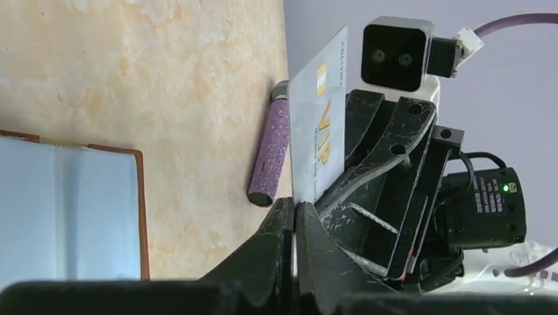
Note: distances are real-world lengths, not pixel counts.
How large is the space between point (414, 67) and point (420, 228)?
0.10m

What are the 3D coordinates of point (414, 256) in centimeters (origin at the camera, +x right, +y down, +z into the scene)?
(7.5, 5.5, 22.2)

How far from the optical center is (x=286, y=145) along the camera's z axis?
0.61 meters

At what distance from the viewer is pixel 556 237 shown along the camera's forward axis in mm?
739

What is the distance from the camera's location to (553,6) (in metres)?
0.71

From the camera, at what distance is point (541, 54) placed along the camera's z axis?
2.374 ft

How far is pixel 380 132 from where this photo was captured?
232mm

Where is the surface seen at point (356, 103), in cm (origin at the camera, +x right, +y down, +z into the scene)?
(4.7, -3.2, 24.3)

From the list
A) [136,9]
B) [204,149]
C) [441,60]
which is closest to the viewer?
[441,60]

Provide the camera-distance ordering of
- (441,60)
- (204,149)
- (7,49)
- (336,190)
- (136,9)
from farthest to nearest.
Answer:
1. (204,149)
2. (136,9)
3. (441,60)
4. (7,49)
5. (336,190)

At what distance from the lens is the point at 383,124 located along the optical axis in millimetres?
236

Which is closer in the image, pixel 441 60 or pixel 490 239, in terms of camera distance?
pixel 441 60

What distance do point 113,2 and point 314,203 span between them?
0.24 meters

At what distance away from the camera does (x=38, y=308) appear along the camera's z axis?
33 millimetres

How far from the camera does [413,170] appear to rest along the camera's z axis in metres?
0.22

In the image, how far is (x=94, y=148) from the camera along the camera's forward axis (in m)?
0.28

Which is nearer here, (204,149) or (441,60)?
(441,60)

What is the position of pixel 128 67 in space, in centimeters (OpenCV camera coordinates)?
(-11.7, -7.1, 32.1)

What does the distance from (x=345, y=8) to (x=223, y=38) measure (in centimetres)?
40.3

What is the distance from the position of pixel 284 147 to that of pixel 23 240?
0.43 metres

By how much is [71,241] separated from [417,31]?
0.798ft

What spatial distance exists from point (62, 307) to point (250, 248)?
65 mm
